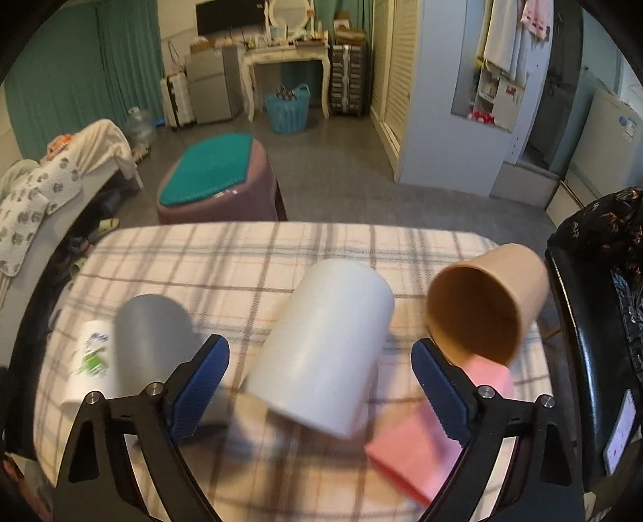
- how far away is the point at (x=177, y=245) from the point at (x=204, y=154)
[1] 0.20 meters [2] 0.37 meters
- [2] 0.37 meters
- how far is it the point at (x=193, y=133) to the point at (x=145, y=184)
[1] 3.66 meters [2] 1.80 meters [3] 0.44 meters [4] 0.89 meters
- [4] 0.89 meters
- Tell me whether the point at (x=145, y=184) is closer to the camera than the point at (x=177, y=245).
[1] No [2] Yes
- [1] No
